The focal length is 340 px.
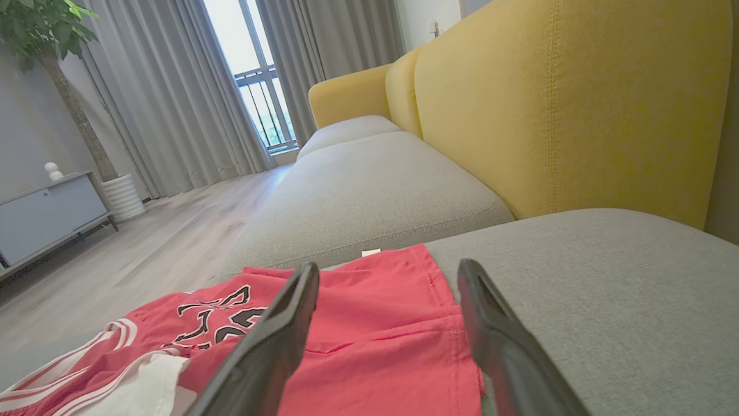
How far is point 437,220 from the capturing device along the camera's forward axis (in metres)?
0.582

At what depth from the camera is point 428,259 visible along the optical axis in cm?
36.5

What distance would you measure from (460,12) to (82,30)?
2.739m

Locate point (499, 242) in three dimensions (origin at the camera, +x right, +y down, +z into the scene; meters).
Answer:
(0.150, 0.039, 0.389)

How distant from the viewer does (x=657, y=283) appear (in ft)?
0.847

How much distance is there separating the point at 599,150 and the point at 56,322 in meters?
1.971

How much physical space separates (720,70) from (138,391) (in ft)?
2.572

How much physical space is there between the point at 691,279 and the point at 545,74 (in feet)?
1.131

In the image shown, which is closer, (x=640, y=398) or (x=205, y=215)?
(x=640, y=398)

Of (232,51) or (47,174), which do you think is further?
(232,51)

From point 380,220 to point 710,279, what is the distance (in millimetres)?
439

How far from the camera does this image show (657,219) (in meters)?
0.385

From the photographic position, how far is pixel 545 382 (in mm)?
64

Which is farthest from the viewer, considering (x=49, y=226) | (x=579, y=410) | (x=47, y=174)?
(x=47, y=174)

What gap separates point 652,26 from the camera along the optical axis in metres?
0.453

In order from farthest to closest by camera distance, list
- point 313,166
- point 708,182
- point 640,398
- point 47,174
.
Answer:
point 47,174
point 313,166
point 708,182
point 640,398

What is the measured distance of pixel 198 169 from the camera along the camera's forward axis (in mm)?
3697

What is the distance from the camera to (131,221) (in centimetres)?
292.7

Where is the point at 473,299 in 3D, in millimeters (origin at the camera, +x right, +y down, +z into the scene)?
(28, 25, 90)

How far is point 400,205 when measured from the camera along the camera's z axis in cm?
63.1

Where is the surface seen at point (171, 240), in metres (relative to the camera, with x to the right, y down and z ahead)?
(-1.215, 0.200, 2.136)

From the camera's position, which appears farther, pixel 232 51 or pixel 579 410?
pixel 232 51

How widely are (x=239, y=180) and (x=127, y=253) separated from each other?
4.945ft
